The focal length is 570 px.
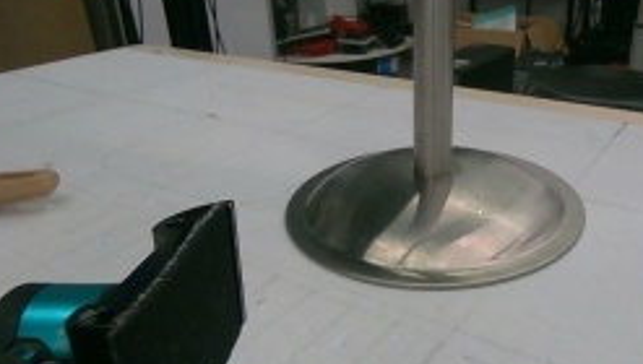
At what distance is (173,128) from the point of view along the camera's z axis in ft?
1.419

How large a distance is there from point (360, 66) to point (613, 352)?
3134mm

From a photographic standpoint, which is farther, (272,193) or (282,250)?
(272,193)

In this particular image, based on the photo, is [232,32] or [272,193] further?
[232,32]

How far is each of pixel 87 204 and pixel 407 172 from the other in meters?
0.174

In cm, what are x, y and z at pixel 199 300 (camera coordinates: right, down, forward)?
(-1.7, 1.7, 8.4)

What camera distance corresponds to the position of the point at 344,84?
0.506 m

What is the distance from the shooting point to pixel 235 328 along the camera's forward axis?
99mm

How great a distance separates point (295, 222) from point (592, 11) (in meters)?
2.976

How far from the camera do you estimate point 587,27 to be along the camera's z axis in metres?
2.721

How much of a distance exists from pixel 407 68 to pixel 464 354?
10.365 ft

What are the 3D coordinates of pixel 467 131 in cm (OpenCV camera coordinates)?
(10.0, -3.5, 37.7)

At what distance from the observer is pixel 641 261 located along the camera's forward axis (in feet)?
0.719

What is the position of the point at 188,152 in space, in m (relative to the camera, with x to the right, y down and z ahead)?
(-0.085, -0.019, 0.384)

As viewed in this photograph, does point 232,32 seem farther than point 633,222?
Yes

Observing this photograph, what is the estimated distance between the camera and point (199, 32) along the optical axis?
158.6cm

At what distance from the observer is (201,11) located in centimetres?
157.6

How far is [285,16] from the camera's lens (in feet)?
11.123

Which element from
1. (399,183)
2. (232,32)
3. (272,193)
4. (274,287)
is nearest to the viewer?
(274,287)

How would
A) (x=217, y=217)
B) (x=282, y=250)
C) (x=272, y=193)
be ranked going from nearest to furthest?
(x=217, y=217), (x=282, y=250), (x=272, y=193)

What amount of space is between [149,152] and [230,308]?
0.312 metres

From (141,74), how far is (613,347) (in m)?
0.535

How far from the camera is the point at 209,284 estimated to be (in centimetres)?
8.9
